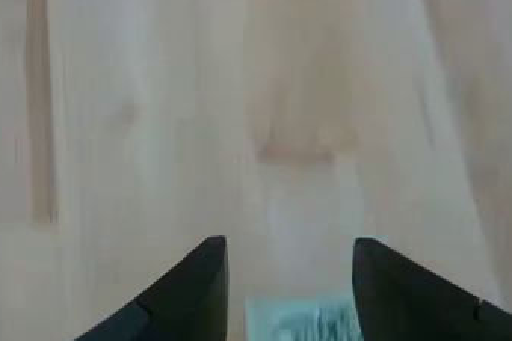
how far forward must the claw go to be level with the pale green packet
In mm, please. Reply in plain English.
The fingertips would draw level with the pale green packet after a forward move of 66 mm.
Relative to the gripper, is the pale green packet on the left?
Nope
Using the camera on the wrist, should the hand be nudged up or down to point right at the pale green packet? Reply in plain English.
In my own camera frame, to point at the pale green packet I have to go down.
